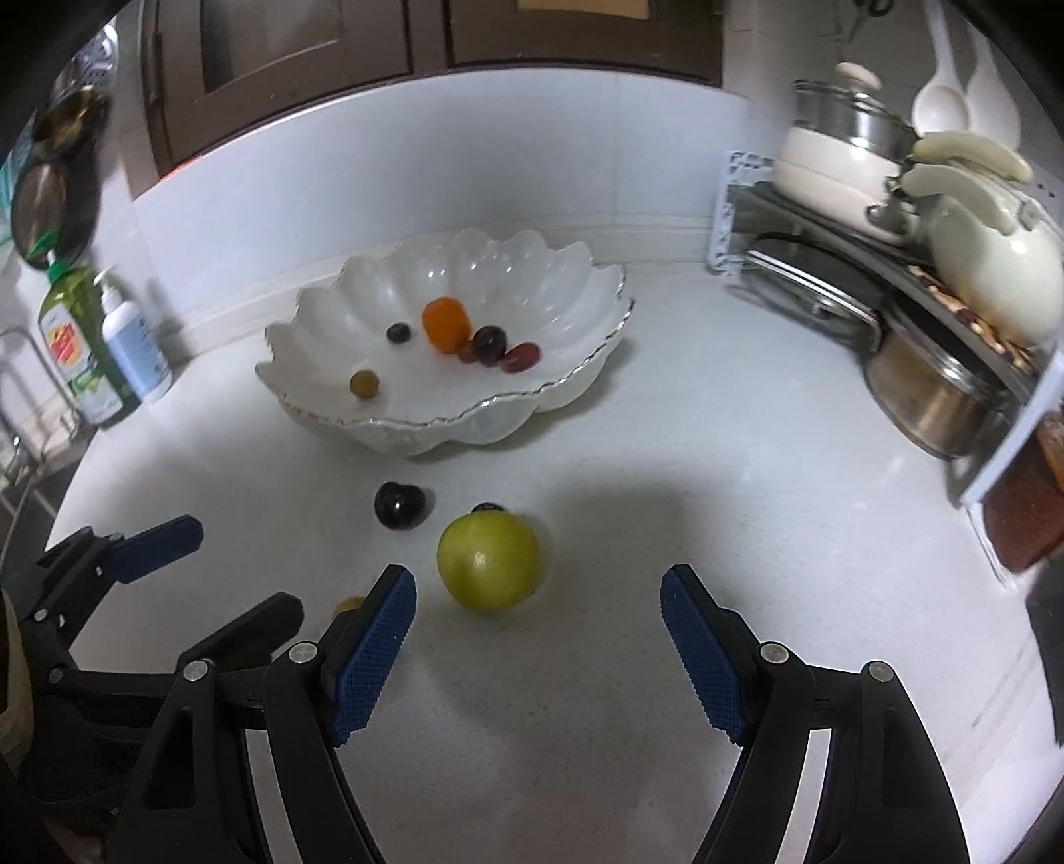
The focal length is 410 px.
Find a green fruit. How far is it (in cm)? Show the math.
Pixel: (489, 550)
Opposite edges: (437, 560), (539, 560)
Size in the image = 539 - 437 = 102 px
Physical size ~ 4.6 cm
Depth = focal length * physical size / size in the image = 410 * 4.6 / 102 = 18.5 cm
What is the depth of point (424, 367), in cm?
31.7
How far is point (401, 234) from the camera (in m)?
0.398
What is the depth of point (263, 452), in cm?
27.4
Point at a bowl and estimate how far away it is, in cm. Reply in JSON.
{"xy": [544, 295], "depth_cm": 35.1}
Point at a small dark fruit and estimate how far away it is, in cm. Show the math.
Pixel: (397, 505)
Opposite edges: (394, 529), (403, 484)
Size in the image = sqrt((403 - 394)**2 + (529 - 484)**2) = 46 px
Physical size ~ 2.5 cm
Depth = focal length * physical size / size in the image = 410 * 2.5 / 46 = 22.3 cm
